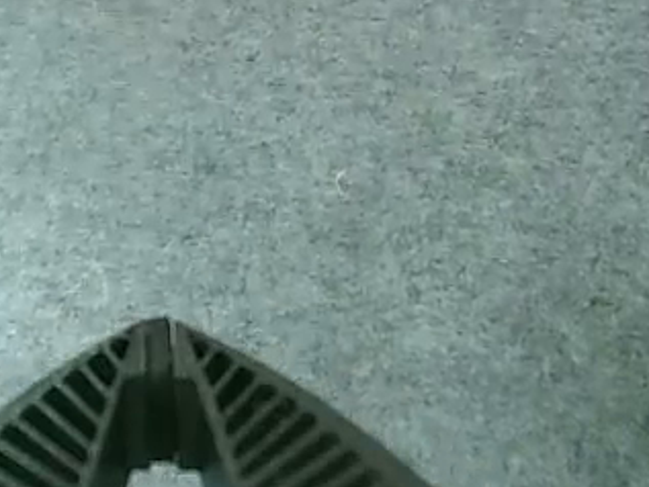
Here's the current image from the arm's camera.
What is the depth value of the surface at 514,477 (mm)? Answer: 364 millimetres.
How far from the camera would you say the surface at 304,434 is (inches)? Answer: 4.3 inches.
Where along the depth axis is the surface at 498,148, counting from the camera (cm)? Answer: 42.6 centimetres.
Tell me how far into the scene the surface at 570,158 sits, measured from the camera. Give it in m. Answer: 0.421 metres.
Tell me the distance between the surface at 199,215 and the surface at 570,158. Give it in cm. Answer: 16.7 centimetres.
